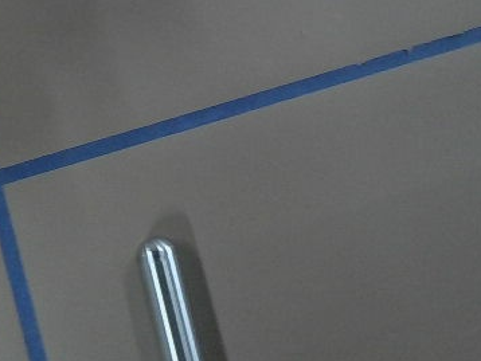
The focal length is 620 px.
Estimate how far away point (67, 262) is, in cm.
37.1
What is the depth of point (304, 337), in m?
0.37
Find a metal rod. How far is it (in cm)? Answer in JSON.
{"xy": [160, 269], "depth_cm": 35.6}
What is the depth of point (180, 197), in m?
0.38
